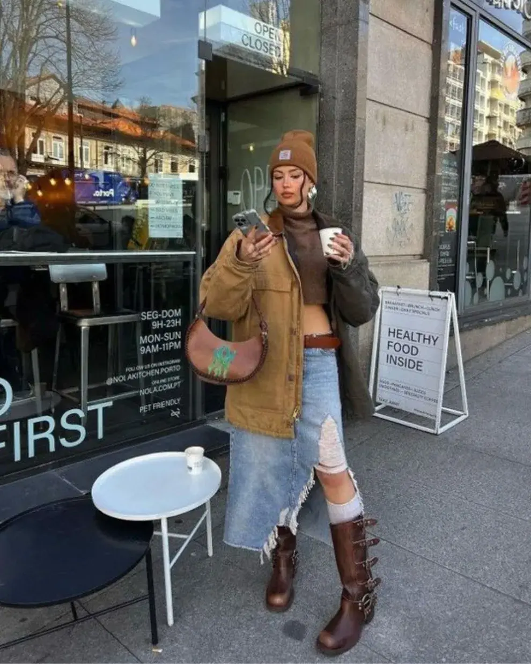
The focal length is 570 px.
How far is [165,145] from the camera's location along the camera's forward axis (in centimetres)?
435

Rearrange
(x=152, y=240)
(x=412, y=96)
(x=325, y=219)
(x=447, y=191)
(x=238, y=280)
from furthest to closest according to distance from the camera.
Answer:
(x=447, y=191), (x=412, y=96), (x=152, y=240), (x=325, y=219), (x=238, y=280)

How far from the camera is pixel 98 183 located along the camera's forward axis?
16.3 ft

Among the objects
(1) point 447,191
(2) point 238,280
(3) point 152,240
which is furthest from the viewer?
(1) point 447,191

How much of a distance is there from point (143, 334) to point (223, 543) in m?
1.71

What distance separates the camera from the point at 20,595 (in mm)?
1829

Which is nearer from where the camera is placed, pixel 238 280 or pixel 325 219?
pixel 238 280

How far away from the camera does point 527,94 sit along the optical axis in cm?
763

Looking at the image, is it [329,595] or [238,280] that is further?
[329,595]

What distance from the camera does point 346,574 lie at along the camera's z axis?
226 cm

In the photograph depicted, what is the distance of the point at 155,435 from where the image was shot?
4.03 meters

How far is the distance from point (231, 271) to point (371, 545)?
1301 mm

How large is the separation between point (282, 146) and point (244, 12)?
284 centimetres

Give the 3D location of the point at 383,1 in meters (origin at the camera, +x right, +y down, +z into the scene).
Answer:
(0.97, -2.72, 4.72)

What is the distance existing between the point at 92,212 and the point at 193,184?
100 centimetres

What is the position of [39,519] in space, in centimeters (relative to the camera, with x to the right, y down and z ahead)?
(-89, 74, 226)

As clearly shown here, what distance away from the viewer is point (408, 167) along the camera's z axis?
527cm

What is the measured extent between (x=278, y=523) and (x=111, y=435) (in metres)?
1.79

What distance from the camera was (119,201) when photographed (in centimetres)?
449

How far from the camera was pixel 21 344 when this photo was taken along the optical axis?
3736 mm

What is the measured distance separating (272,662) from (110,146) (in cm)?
438

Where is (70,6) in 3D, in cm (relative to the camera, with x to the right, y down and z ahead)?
(-174, -290, 512)

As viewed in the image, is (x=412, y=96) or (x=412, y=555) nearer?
(x=412, y=555)
